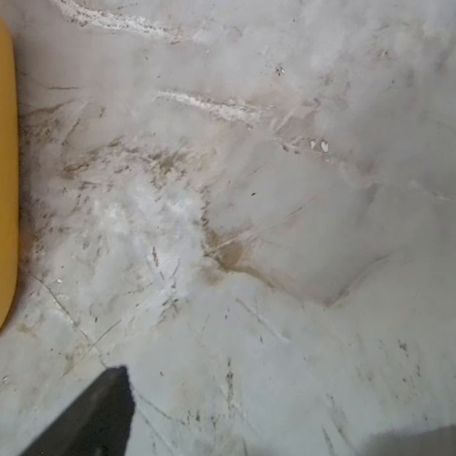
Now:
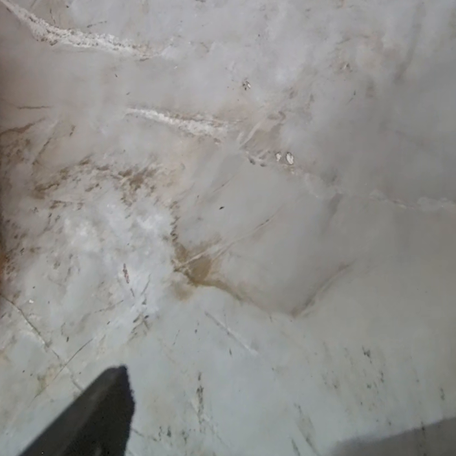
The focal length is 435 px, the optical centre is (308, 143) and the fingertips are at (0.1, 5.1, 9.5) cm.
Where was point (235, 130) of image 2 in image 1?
[268, 116]
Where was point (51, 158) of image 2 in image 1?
[80, 139]
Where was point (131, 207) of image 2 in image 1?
[161, 191]
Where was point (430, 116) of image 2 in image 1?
out of view
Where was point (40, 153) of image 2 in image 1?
[69, 134]
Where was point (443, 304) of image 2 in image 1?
out of view
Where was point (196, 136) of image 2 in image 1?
[228, 121]
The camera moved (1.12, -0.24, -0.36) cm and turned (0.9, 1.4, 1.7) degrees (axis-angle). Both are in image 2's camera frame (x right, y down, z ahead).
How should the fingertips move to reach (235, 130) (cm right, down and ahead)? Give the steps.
Match in image 1: (268, 116)
Lens distortion: small
Without the rotation = (268, 116) rotated by (-0.9, -1.4, -1.7) degrees = (257, 124)
Parallax in x = 257 − 235 = 22 px
Pixels from centre = 257 − 308 = -51 px
Depth = (focal length × move right − pixels from centre × move ahead) / parallax = (435 × 1.12 − (-51) × (-0.36)) / 22 = (487.2 − 18.36) / 22 = 468.84 / 22 = 21.3 cm
Right of the camera = (x − centre x) × depth / focal length = (235 − 308) × 21.3 / 435 = -3.6 cm
Down from the camera = (y − centre y) × depth / focal length = (130 − 143) × 21.3 / 435 = -0.6 cm
From the fingertips = (right, down, depth) − fingertips = (-3.6, -0.6, 21.3) − (0.1, 5.1, 9.5) = (-3.7, -5.7, 11.8) cm
Between the fingers? no
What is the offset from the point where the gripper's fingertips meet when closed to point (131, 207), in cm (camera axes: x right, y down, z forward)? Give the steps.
Match in image 1: (161, 191)
Lens distortion: small
Without the rotation = (161, 191) rotated by (-0.9, -1.4, -1.7) degrees = (150, 203)
Parallax in x = 150 − 131 = 19 px
Pixels from centre = 150 − 308 = -158 px
Depth = (focal length × move right − pixels from centre × move ahead) / parallax = (435 × 1.12 − (-158) × (-0.36)) / 19 = (487.2 − 56.88) / 19 = 430.32 / 19 = 22.6 cm
Right of the camera ≈ -9.2 cm
Down from the camera ≈ 3.1 cm
From the fingertips = (right, down, depth) − fingertips = (-9.2, 3.1, 22.6) − (0.1, 5.1, 9.5) = (-9.3, -2.0, 13.1) cm
Between the fingers? no
